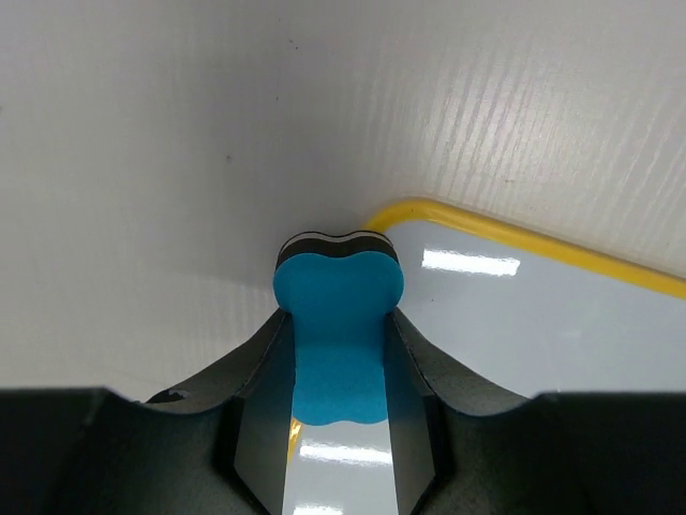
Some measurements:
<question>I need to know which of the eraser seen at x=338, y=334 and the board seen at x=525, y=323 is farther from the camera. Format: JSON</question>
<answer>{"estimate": "board"}</answer>
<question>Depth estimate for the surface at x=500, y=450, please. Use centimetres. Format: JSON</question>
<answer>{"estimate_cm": 4.5}</answer>
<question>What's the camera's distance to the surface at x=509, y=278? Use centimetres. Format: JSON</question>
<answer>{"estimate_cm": 15.5}</answer>
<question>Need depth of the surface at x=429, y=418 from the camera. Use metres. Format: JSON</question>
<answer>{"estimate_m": 0.064}</answer>
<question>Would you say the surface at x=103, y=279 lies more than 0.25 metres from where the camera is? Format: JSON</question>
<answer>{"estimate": false}</answer>
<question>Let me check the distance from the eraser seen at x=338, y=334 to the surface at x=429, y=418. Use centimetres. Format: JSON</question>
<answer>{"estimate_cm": 7.4}</answer>
